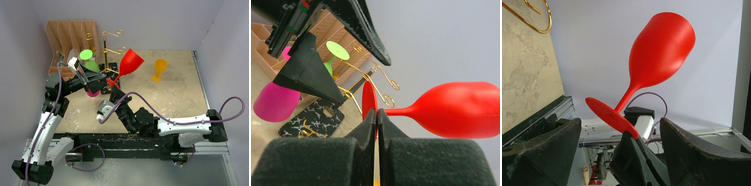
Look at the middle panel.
Q1. Can you tell how far the spot at pixel (477,64) is from the camera?
A: 308.9 centimeters
B: 678.3 centimeters
C: 140.7 centimeters
D: 64.1 centimeters
A1. D: 64.1 centimeters

Q2. Is the gap between the camera and the spot at pixel (315,69) smaller than 40 centimeters?
A: No
B: Yes
A2. B: Yes

Q3. Camera-to-spot at pixel (399,75) range?
A: 240.8 centimeters
B: 75.0 centimeters
C: 41.9 centimeters
D: 134.4 centimeters
A3. B: 75.0 centimeters

Q4. How much further from the camera does the spot at pixel (406,50) appear to be than the spot at pixel (306,52)?
A: 51.5 centimeters
B: 15.3 centimeters
C: 28.1 centimeters
D: 94.5 centimeters
A4. A: 51.5 centimeters

Q5. I'd like to know which is nearer the camera: the spot at pixel (291,16) or the spot at pixel (428,99).
A: the spot at pixel (428,99)
B: the spot at pixel (291,16)
A5. B: the spot at pixel (291,16)

